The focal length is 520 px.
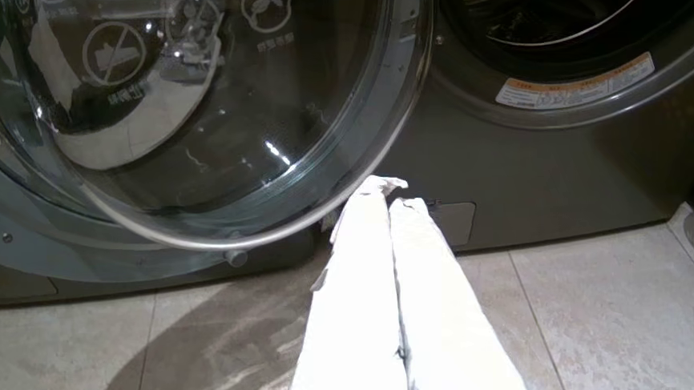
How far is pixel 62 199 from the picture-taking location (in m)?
0.461

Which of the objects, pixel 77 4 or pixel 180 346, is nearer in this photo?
pixel 77 4

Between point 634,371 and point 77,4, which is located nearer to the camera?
point 77,4

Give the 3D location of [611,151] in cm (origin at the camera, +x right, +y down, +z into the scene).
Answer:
(44.8, -7.2, 89.9)

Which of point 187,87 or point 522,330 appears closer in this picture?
point 187,87

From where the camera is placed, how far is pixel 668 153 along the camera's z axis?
3.059ft

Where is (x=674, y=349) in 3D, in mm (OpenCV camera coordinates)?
(551, 261, 866)

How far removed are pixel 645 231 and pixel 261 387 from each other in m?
0.821

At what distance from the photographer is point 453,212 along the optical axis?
0.941m

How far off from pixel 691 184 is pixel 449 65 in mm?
578

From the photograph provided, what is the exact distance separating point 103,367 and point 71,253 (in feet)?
1.578

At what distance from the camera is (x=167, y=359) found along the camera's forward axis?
35.06 inches

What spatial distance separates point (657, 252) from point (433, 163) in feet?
1.715

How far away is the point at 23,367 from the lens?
88.6 cm

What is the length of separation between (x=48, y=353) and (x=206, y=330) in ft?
0.932

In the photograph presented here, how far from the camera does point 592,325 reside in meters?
0.910

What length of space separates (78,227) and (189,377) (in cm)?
47.2

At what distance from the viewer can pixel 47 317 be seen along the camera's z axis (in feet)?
3.150

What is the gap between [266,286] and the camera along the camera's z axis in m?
0.997

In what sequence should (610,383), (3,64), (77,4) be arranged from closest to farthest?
(3,64), (77,4), (610,383)

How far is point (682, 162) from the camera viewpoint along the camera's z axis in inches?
37.71

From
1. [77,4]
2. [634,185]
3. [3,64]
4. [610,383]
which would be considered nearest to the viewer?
[3,64]

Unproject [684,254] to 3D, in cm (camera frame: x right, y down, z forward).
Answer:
(65.9, 11.6, 102.0)
